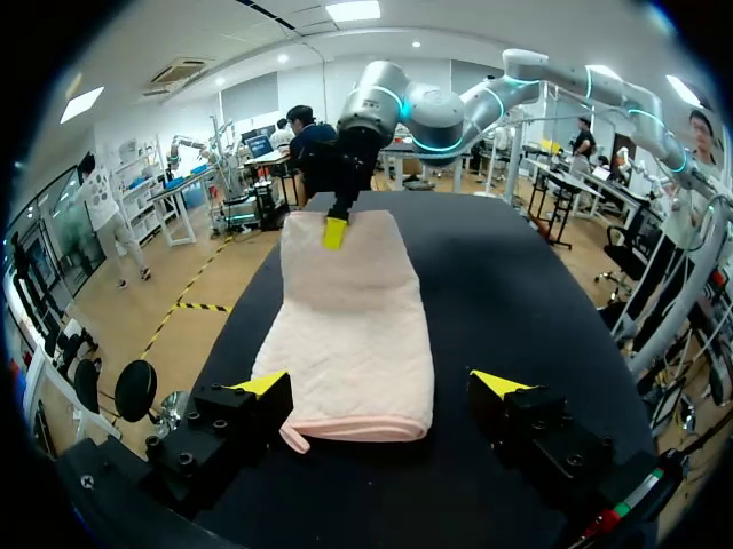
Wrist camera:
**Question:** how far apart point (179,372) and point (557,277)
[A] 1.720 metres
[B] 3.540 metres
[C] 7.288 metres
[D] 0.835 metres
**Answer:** A

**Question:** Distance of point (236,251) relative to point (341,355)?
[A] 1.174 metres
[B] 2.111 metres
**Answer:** B

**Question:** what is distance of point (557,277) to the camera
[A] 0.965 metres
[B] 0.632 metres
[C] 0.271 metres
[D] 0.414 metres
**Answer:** D

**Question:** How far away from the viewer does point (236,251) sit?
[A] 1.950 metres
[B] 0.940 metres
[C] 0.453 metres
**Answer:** A

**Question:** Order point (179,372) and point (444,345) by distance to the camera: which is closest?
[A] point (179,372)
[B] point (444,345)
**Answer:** B

